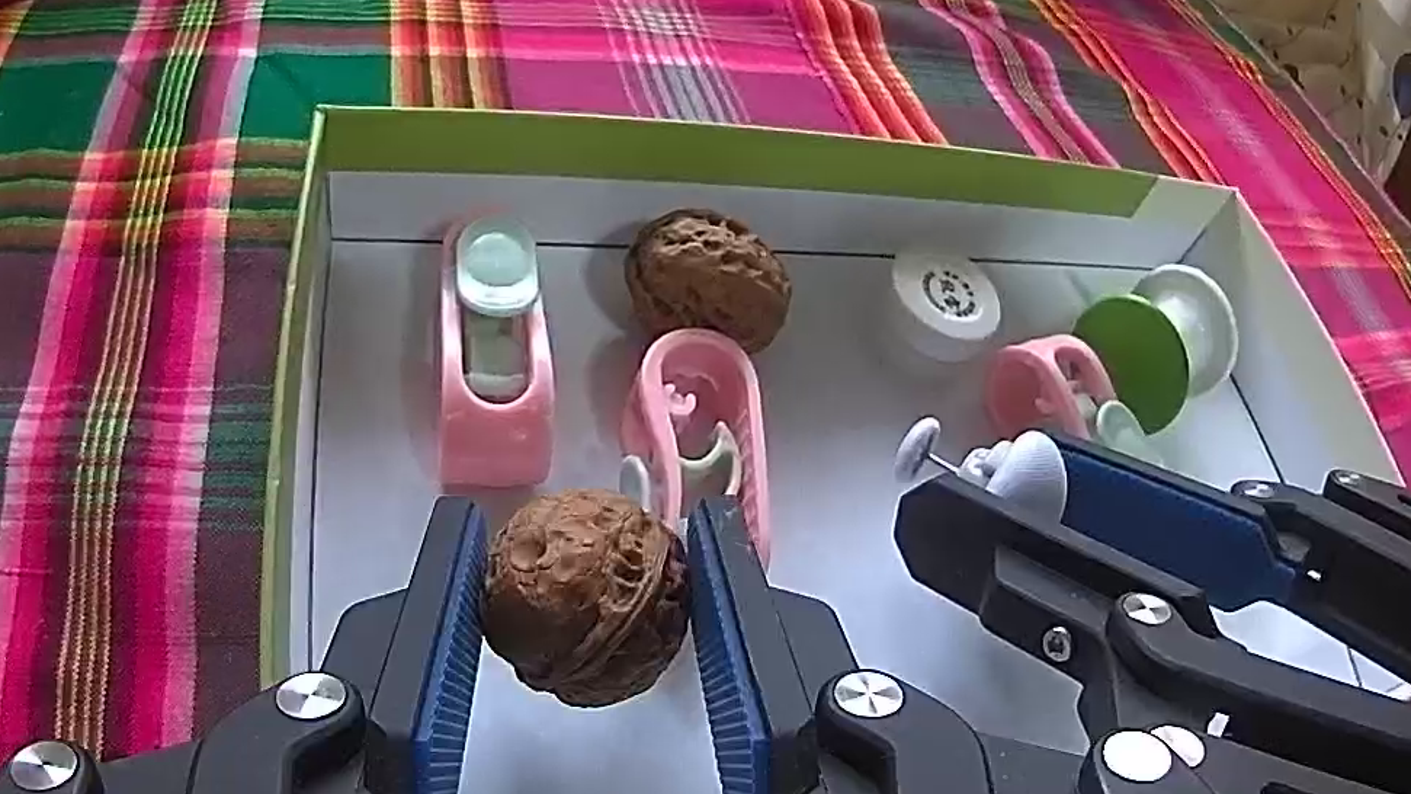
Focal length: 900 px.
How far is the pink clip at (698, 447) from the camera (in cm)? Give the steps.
Actual size: about 2.3 cm
Opposite edges: (628, 453), (763, 443)
Size in the image = sqrt((763 - 628)^2 + (453 - 443)^2) = 135 px
Distance = focal length * actual size / size in the image = 900 * 2.3 / 135 = 15.3 cm
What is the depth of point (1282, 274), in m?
0.187
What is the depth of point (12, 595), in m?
0.122
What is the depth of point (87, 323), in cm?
15.9
